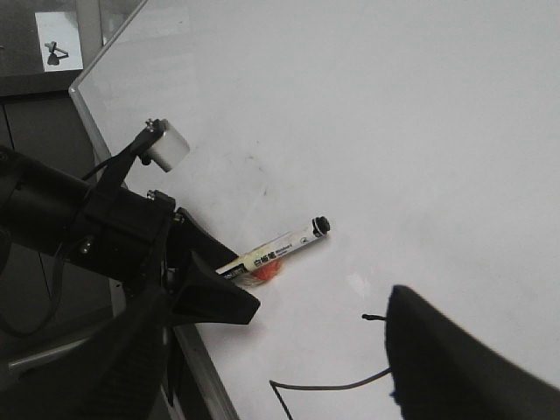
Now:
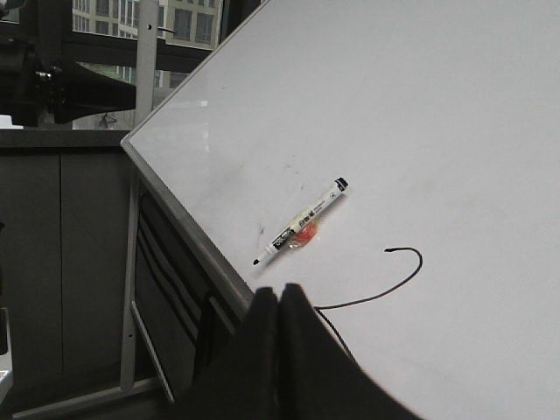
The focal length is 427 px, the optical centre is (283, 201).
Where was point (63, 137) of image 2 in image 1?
[3, 85]
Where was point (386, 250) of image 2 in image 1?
[364, 317]
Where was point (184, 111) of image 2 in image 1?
[137, 53]
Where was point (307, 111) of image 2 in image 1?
[278, 74]
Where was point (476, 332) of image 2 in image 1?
out of view
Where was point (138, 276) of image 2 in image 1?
hidden
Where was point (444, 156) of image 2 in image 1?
[454, 179]
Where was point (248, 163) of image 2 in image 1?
[205, 143]
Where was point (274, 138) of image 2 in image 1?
[236, 111]
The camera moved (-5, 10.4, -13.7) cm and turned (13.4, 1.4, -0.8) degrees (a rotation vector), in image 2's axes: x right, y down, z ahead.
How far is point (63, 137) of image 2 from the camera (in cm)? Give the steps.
In image 1: (3, 85)
Lens distortion: small
Without the rotation = (3, 85) rotated by (-13.4, -1.4, 0.8) degrees = (-1, 183)
Disparity in x = -1 − 63 = -64 px
Pixels from centre = -1 − 283 = -284 px
Depth = (focal length × move right − pixels from centre × move ahead) / disparity = (427 × (-5) − (-284) × (-13.7)) / (-64) = (-2135 − 3890.8) / (-64) = -6025.8 / (-64) = 94.2 cm
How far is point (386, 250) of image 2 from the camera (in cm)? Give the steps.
In image 1: (364, 317)
Lens distortion: small
Without the rotation = (364, 317) rotated by (-13.4, -1.4, 0.8) degrees = (358, 434)
Disparity in y = 434 − 250 = 184 px
Pixels from centre = 434 − 201 = 233 px
Depth = (focal length × move down − pixels from centre × move ahead) / disparity = (427 × 10.4 − 233 × (-13.7)) / 184 = (4440.8 − (-3192.1)) / 184 = 7632.9 / 184 = 41.5 cm
